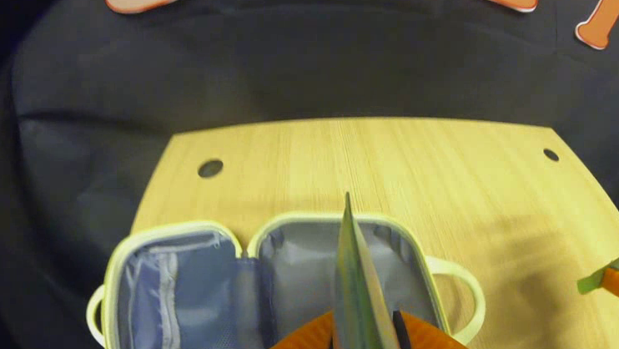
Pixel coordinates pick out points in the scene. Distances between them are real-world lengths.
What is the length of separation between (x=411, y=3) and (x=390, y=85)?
0.660 ft

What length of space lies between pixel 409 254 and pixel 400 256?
0.054ft

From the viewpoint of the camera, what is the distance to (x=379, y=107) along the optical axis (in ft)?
1.79

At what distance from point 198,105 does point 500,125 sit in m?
0.74

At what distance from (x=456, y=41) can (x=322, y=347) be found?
554 mm

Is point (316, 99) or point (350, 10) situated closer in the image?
point (350, 10)

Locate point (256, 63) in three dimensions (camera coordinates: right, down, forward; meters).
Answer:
(-0.110, -0.239, 0.464)

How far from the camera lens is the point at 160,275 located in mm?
333

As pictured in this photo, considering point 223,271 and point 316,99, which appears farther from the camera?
point 316,99

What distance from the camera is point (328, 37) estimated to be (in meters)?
0.41

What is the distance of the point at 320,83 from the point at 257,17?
19.7cm

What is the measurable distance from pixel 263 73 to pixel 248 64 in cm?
3.8

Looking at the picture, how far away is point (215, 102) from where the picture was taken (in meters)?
0.53

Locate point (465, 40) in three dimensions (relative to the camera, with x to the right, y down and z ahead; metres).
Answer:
(0.275, -0.307, 0.391)

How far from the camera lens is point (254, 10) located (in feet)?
1.18

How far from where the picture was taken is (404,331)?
9.4 cm

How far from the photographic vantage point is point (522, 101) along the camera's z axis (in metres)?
0.50

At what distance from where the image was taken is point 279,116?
1.885 ft

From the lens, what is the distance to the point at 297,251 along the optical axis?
0.39m

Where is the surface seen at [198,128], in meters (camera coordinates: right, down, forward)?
(-0.266, -0.126, 0.586)
